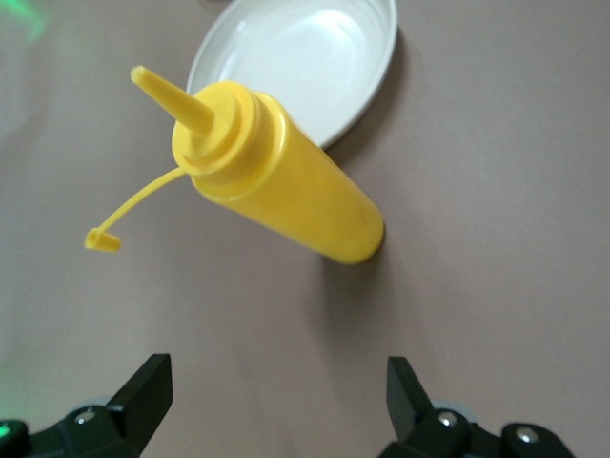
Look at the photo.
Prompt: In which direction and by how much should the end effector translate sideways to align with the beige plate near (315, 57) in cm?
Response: It's 1.9 cm right.

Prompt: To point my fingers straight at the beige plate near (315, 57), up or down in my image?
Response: Up, as the camera sees it.

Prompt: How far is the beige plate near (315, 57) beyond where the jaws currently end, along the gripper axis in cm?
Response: About 16.7 cm.

